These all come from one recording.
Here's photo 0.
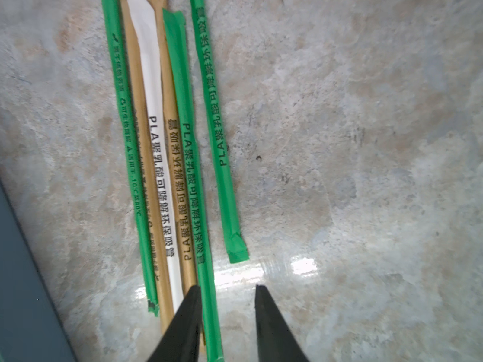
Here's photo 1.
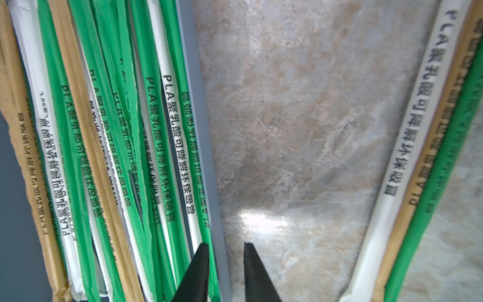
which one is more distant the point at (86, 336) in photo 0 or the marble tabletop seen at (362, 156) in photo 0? the point at (86, 336) in photo 0
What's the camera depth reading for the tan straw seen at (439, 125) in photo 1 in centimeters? around 9.8 cm
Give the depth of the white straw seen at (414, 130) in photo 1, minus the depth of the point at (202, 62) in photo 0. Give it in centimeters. -2.9 cm
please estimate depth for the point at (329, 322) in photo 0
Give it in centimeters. around 14.6 cm
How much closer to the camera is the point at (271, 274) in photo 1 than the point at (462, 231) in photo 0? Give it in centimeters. 5.4 cm
